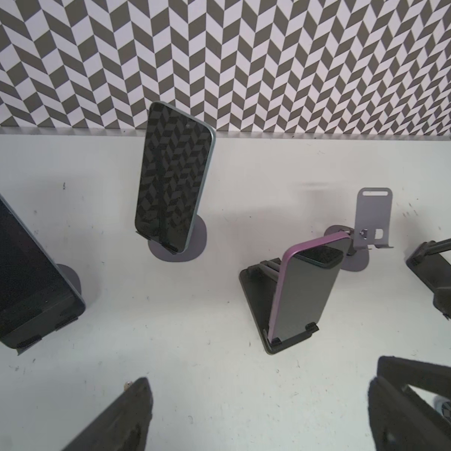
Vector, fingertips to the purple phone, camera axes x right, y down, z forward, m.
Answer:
(0.051, -0.039, 0.137)
